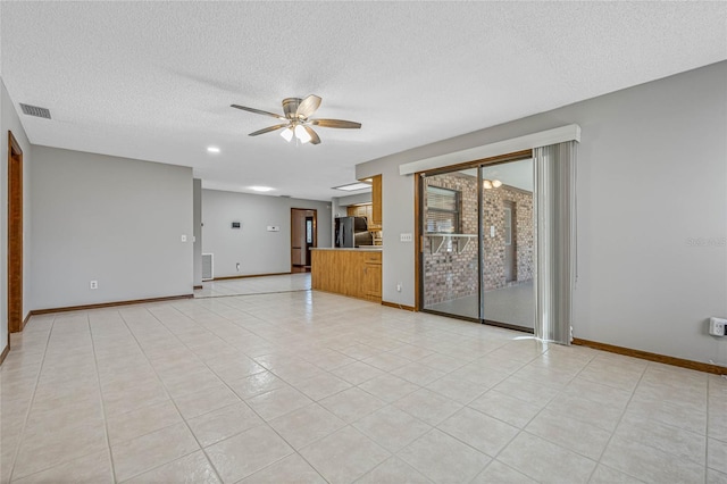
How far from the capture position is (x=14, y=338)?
11.4 ft

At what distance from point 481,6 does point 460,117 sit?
1.75 m

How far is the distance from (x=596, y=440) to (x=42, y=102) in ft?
17.1

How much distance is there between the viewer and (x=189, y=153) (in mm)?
5078

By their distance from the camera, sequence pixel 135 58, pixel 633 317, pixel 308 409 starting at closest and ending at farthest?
pixel 308 409 < pixel 135 58 < pixel 633 317

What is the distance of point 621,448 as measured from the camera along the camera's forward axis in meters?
1.62

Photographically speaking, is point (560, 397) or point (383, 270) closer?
point (560, 397)

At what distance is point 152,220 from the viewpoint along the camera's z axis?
554cm

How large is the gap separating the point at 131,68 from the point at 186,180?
11.9ft

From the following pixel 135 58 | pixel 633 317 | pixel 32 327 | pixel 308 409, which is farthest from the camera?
pixel 32 327

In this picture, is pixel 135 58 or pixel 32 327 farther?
pixel 32 327

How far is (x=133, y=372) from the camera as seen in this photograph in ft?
8.45

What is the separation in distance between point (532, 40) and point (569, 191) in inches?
62.8

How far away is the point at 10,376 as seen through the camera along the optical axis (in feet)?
8.10

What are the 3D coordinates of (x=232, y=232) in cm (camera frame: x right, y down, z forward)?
(-361, -27, 890)

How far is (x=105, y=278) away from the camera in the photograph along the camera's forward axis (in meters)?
5.10

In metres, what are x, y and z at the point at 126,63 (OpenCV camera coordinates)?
(-1.81, -1.37, 2.47)

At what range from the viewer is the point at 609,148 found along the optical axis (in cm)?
302

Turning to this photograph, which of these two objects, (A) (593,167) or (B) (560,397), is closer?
(B) (560,397)

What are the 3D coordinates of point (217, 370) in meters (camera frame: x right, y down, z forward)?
(-1.17, 1.03, 2.59)

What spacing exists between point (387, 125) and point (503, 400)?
3050 mm

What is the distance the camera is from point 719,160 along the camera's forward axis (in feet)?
8.21

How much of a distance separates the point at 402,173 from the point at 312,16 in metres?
3.15
